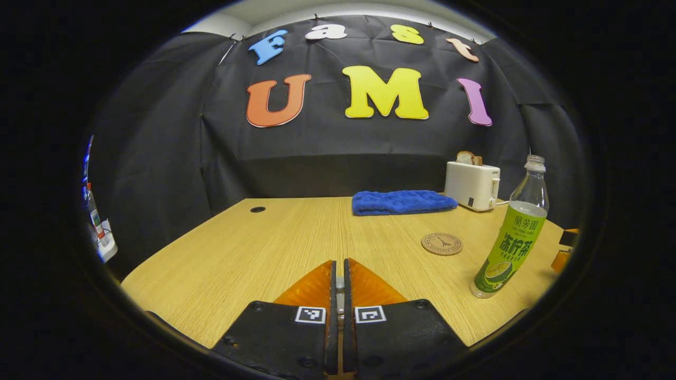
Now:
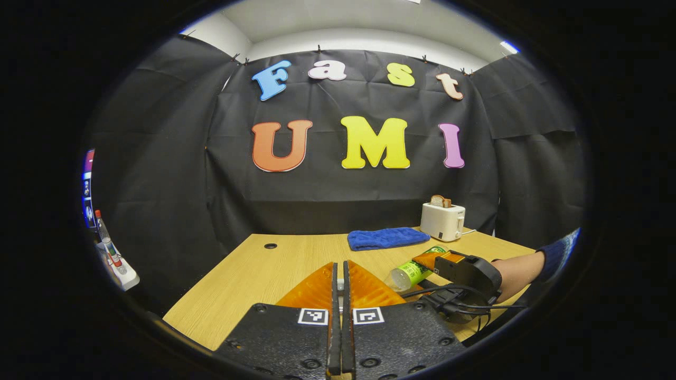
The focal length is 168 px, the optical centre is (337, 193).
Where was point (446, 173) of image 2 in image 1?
[471, 132]
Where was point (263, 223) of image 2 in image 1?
[257, 185]
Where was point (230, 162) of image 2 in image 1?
[224, 124]
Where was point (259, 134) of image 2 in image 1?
[253, 93]
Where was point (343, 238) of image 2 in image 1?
[347, 201]
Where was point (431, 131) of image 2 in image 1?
[449, 84]
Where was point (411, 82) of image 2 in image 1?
[419, 41]
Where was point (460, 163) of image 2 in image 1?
[488, 121]
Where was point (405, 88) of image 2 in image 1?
[414, 45]
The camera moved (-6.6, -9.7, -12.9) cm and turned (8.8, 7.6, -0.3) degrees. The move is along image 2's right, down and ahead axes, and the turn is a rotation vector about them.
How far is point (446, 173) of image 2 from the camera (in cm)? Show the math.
Same point in image 1: (471, 132)
Lens distortion: too large to triangulate
Depth by eye ≈ 74.3 cm
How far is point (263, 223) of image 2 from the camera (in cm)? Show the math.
Same point in image 1: (257, 185)
Lens distortion: too large to triangulate
Depth by eye ≈ 69.7 cm
